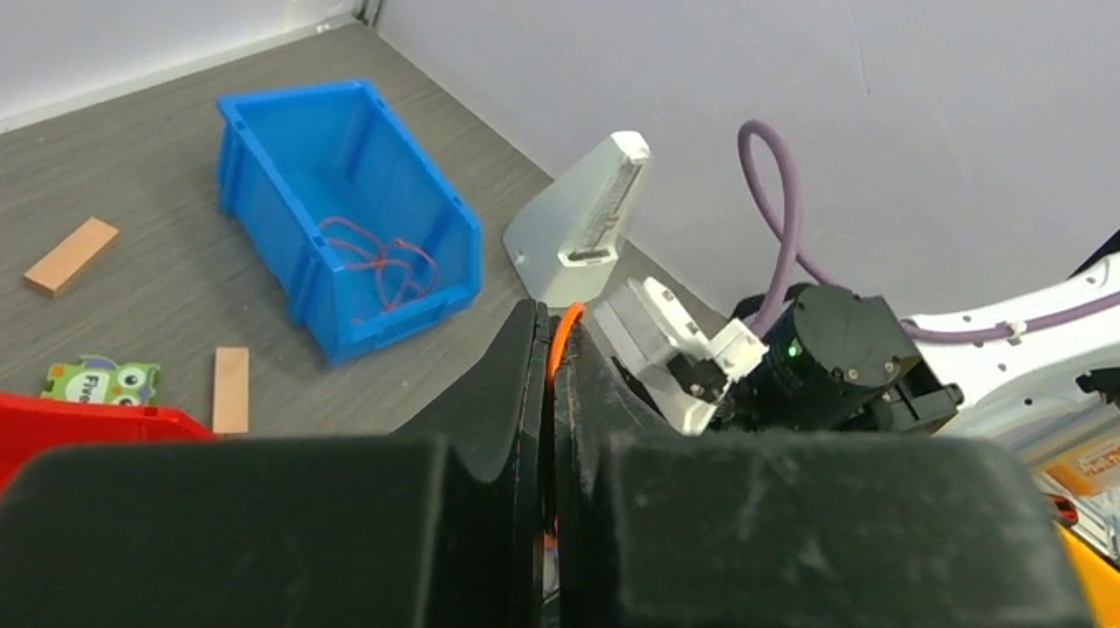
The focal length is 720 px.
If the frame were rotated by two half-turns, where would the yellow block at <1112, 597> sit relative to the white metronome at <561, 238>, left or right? Right.
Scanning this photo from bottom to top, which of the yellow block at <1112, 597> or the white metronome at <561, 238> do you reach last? The white metronome.
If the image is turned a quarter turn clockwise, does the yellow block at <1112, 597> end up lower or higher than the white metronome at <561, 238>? Lower.
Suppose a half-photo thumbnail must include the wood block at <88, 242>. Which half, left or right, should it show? Left.
